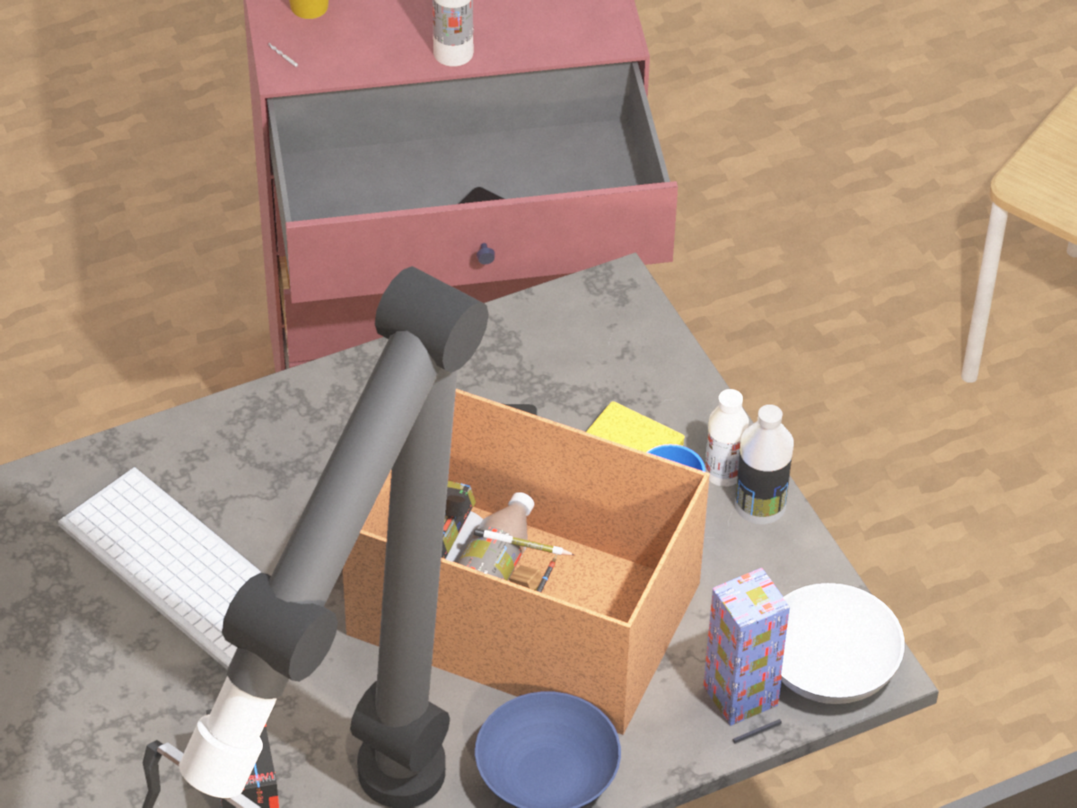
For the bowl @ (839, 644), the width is 0.15 m.
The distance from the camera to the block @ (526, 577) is 3.74 m.
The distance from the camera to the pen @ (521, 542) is 3.73 m.
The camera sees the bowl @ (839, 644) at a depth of 3.76 m.
